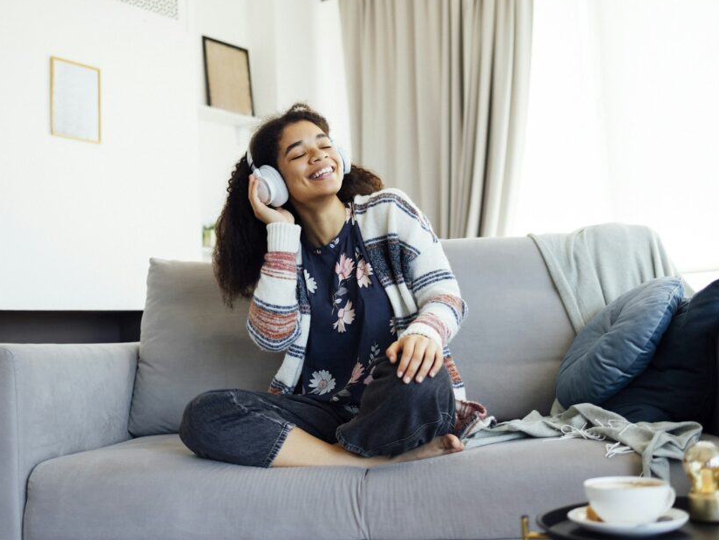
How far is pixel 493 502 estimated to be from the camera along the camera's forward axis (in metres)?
1.42

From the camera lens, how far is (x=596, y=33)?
3603 mm

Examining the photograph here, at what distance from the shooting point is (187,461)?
1.59 metres

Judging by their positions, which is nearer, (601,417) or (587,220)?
(601,417)

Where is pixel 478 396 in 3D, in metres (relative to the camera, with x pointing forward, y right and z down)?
(1.98, 0.28, 0.30)

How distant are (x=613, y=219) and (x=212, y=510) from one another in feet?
8.24

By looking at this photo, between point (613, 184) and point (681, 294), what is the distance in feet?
6.10

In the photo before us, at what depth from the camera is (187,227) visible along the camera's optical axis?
346cm

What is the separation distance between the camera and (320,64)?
4.51m

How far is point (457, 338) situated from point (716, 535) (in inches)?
45.4

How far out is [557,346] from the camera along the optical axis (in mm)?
1979

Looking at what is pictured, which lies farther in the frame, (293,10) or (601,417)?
(293,10)

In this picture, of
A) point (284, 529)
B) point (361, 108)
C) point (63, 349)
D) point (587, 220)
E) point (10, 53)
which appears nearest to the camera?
point (284, 529)

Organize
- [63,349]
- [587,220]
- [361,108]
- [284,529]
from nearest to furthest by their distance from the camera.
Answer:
[284,529], [63,349], [587,220], [361,108]

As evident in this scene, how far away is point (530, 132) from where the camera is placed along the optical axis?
148 inches

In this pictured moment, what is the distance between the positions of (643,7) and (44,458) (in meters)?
2.93

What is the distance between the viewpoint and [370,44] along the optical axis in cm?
418

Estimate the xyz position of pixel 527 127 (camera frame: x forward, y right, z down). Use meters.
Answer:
(3.72, 0.76, -0.64)

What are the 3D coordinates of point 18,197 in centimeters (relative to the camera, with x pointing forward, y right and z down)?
(282, -117, -25)

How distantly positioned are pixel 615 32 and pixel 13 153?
8.09 ft

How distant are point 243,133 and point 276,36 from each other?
0.53 m

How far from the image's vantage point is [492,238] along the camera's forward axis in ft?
7.12

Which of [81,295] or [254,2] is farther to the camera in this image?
[254,2]
